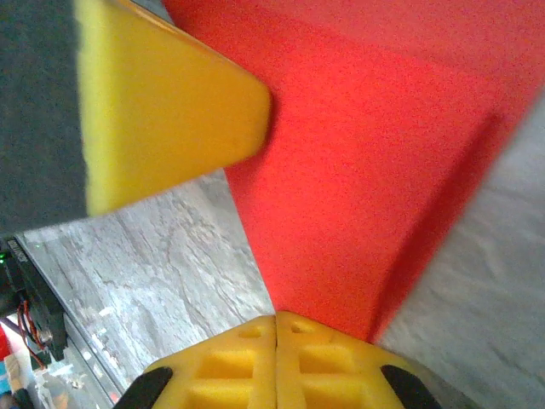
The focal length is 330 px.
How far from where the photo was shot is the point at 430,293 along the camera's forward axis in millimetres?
64

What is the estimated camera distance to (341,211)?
72 mm

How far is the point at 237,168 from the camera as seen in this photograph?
0.090 metres

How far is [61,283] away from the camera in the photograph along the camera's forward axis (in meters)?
0.261

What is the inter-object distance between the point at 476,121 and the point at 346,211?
2.9 centimetres

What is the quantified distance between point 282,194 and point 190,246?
0.169 ft

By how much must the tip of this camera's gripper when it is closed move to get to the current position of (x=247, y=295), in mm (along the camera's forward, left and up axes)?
(10, 9, 7)

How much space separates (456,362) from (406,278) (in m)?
0.019

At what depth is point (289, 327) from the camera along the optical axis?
82 millimetres

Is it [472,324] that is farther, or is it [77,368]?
[77,368]

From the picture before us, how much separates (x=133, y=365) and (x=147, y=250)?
9.5 centimetres

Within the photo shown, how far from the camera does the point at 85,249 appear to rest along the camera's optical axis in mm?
200

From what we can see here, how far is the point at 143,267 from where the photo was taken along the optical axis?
150mm

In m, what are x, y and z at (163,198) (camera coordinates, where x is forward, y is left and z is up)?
(0.123, 0.041, 0.002)

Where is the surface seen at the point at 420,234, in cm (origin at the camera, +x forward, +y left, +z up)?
(6.2, -2.7, -0.6)

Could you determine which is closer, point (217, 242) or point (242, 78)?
point (242, 78)

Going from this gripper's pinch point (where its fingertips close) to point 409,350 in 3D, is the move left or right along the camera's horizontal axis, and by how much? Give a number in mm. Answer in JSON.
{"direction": "right", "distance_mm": 28}

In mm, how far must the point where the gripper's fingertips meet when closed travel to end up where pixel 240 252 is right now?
25

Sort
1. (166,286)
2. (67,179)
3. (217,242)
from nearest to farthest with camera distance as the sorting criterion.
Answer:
1. (67,179)
2. (217,242)
3. (166,286)

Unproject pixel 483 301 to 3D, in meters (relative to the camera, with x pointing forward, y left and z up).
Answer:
(0.058, -0.037, -0.017)

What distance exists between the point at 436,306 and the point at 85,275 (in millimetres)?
216

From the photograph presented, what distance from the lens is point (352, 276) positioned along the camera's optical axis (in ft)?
0.242

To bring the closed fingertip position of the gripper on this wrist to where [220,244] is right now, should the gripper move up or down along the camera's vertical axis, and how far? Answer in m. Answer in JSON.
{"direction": "up", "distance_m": 0.023}

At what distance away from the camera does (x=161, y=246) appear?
133 millimetres

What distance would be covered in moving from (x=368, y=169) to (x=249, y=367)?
49 mm

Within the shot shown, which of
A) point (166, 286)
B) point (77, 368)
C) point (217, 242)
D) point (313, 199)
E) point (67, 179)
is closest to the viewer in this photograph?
point (67, 179)

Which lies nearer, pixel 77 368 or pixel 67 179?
pixel 67 179
